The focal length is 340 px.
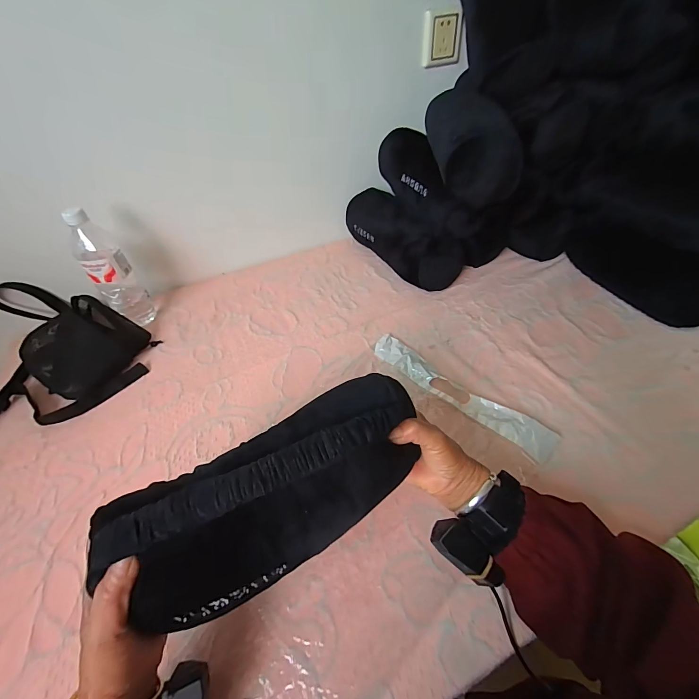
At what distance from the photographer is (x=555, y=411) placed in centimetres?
47.8

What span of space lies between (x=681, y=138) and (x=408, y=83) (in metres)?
0.514

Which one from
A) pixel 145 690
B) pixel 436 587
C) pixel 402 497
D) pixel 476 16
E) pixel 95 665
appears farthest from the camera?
pixel 476 16

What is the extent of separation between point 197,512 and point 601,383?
0.561 meters

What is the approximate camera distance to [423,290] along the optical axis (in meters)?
0.703

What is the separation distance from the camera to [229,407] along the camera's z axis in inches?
20.88

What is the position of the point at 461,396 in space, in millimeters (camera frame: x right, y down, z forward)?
(166, 69, 502)

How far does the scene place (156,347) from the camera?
2.078 ft

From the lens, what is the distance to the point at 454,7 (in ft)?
2.146

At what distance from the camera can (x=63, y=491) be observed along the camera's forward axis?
451 mm

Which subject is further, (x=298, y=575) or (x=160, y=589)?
(x=298, y=575)

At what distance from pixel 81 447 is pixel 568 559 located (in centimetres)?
62.0

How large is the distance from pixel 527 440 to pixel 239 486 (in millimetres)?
371

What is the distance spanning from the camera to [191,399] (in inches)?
21.48

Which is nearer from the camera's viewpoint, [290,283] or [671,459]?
[671,459]

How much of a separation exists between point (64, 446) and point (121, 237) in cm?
41.3

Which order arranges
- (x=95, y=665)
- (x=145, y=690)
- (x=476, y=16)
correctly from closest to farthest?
(x=95, y=665), (x=145, y=690), (x=476, y=16)

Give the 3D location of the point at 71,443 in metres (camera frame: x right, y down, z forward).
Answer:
(-0.414, 0.140, 0.503)

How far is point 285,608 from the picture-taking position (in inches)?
13.59

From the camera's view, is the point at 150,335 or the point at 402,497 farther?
the point at 150,335

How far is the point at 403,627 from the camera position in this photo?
0.329m

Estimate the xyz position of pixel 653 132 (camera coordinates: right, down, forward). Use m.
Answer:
(0.542, -0.386, 0.602)

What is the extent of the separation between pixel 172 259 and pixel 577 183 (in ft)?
2.808
